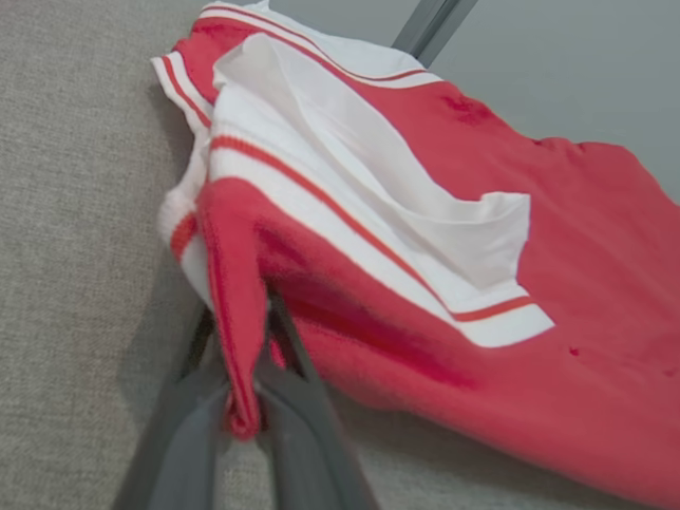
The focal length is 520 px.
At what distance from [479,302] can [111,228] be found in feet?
0.420

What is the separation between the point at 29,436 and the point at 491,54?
72.0 centimetres

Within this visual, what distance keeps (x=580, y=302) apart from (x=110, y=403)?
0.198 metres

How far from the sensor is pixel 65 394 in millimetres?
118

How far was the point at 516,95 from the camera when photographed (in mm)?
761

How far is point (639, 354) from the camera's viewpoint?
236mm

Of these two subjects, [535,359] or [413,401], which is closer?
[413,401]

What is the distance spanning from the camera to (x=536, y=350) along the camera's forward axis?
0.195 m

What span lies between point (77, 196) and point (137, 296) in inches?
1.61

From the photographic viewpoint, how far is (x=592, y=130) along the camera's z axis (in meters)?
0.816

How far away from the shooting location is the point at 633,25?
706mm

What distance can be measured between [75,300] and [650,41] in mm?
809

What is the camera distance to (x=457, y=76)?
72.1 cm

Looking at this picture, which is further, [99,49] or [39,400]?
[99,49]

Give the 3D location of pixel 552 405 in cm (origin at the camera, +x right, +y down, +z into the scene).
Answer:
(6.8, 4.9, 17.7)

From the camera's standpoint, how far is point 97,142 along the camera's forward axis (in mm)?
174

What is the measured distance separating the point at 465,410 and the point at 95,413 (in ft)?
0.316

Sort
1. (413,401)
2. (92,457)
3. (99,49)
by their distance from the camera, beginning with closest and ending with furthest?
1. (92,457)
2. (413,401)
3. (99,49)

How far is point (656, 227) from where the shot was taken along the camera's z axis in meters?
0.339

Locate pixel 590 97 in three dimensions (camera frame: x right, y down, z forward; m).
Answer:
(0.346, -0.219, 0.781)

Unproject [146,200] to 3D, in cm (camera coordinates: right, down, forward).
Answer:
(-6.5, -1.9, 16.7)

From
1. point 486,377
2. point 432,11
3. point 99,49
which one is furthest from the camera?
point 432,11

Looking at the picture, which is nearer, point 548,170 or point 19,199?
point 19,199
